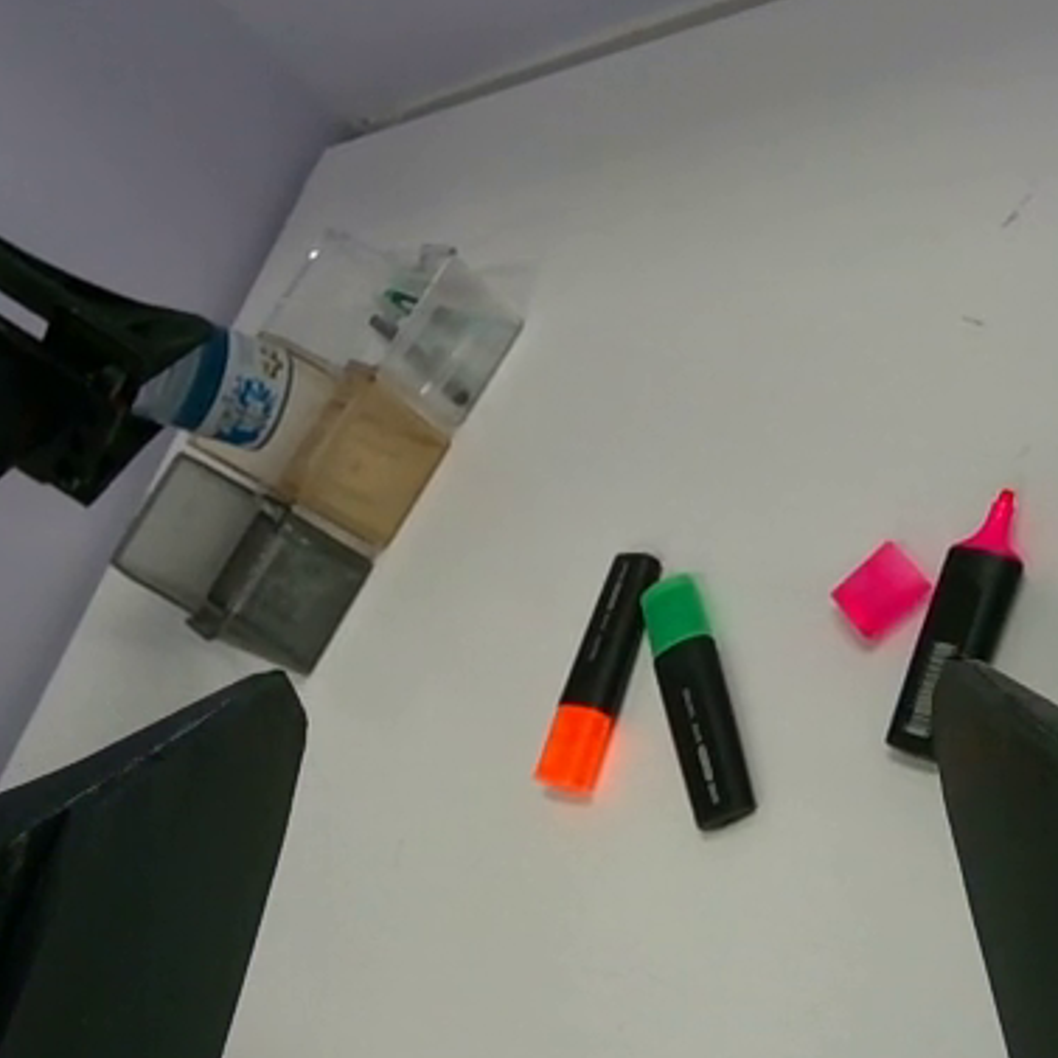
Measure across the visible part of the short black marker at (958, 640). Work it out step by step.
Physical size ≈ 9.7 cm
Endpoints: (917, 755), (1011, 493)
Size in pixels = sqrt((1011 - 917)^2 + (755 - 493)^2) = 278 px
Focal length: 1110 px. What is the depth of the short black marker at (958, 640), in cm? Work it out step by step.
Depth = focal length * physical size / size in pixels = 1110 * 9.7 / 278 = 38.7 cm
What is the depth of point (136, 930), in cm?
10.2
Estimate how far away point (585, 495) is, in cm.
53.4
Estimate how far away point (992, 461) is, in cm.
40.8
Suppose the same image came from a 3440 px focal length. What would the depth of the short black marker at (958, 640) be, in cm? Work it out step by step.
Depth = focal length * physical size / size in pixels = 3440 * 9.7 / 278 = 120.0 cm
